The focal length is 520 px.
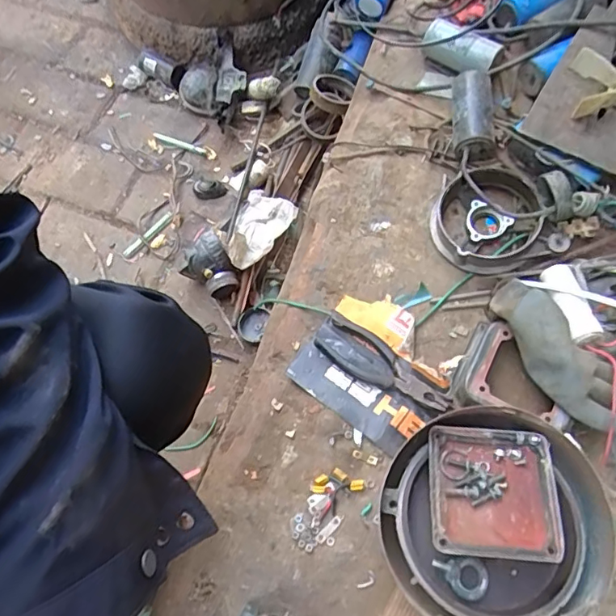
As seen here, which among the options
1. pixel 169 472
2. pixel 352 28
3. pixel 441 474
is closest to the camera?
pixel 169 472

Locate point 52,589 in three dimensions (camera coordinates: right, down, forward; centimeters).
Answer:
(-11.9, 13.1, 24.1)

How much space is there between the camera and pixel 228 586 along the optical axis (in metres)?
0.524

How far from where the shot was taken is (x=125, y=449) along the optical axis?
29.5 cm

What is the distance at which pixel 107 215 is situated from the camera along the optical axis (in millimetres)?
898

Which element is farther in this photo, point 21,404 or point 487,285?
point 487,285

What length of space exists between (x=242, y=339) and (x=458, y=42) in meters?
0.532

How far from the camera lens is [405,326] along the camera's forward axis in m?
0.609

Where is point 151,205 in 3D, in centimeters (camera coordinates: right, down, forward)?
(-27.2, -17.8, 90.3)

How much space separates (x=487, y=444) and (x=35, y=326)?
404 mm

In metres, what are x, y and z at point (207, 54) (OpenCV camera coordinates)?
(-0.189, -0.475, 0.973)

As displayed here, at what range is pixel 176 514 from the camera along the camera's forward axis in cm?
33.7

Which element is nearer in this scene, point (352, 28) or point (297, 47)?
point (352, 28)

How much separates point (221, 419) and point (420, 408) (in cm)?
31.1

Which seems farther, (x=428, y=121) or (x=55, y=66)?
(x=55, y=66)

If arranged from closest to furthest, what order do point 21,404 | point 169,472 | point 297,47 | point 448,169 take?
1. point 21,404
2. point 169,472
3. point 448,169
4. point 297,47

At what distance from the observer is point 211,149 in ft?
3.061

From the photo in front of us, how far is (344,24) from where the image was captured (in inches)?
35.54

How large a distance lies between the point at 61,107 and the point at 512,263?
34.53 inches

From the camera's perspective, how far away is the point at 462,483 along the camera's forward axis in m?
0.478

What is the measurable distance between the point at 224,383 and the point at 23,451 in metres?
0.520

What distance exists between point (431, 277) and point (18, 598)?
1.708 ft

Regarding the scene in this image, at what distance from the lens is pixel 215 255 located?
0.789m
